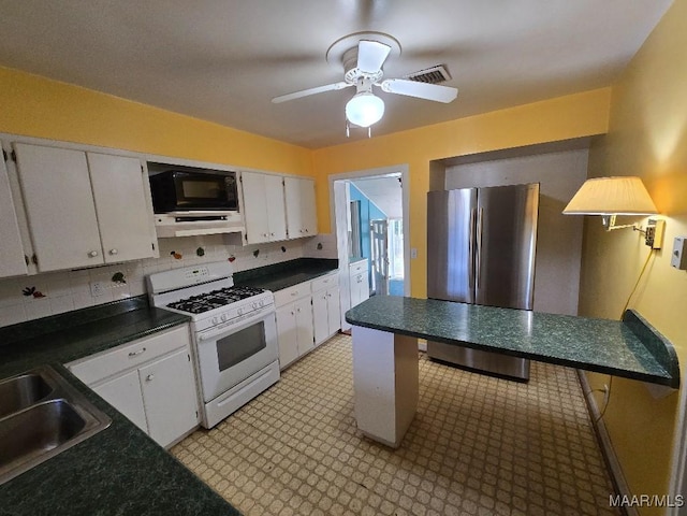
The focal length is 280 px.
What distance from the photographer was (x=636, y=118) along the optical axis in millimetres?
1643

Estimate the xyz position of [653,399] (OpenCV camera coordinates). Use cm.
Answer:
(140, 64, 129)

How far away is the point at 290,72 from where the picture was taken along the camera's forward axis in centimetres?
175

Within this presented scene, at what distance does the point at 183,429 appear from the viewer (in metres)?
2.04

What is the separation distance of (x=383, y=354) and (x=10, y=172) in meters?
2.32

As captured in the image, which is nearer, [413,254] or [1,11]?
[1,11]

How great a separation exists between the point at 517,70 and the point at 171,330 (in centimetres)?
286

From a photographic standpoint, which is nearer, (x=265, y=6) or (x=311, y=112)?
(x=265, y=6)

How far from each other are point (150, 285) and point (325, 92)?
1999 mm

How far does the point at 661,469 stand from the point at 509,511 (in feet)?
2.32

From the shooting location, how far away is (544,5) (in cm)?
125

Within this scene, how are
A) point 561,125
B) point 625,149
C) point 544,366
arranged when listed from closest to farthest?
point 625,149, point 561,125, point 544,366

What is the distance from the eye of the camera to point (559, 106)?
2.28 m

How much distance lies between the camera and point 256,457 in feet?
6.25

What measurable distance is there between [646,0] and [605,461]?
243 cm

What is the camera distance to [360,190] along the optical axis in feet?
16.9

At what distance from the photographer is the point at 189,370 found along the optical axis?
2.05 meters

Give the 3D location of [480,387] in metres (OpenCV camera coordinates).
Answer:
(1.23, 1.16, 2.55)

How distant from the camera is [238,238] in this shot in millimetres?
2795

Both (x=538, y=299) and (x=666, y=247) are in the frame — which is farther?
(x=538, y=299)

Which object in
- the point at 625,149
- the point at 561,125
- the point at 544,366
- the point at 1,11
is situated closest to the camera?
the point at 1,11

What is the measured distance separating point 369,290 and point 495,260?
8.92ft

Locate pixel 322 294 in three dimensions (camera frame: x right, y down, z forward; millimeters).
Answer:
(-252, 433, 3426)
